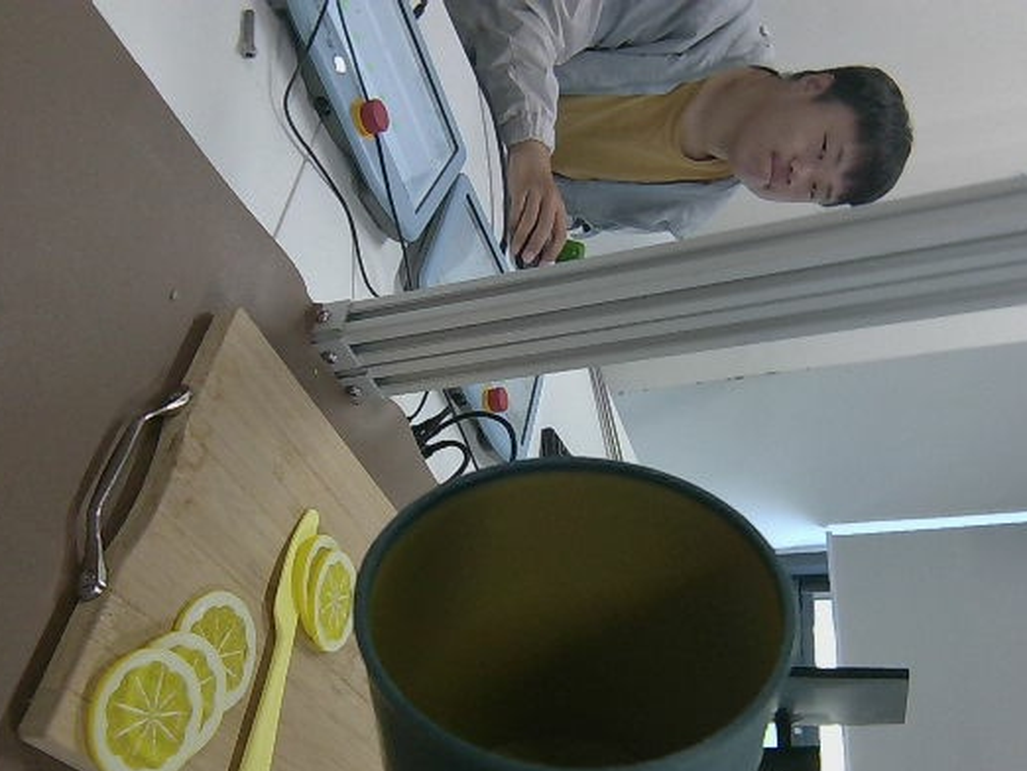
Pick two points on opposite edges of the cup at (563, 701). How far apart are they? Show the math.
True span ≈ 6.6 cm
Opposite edges: (372, 701), (774, 701)
Span in the image = 774 - 372 = 402 px
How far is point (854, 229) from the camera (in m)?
0.454
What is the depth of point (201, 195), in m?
0.495
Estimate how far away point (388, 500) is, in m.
0.623
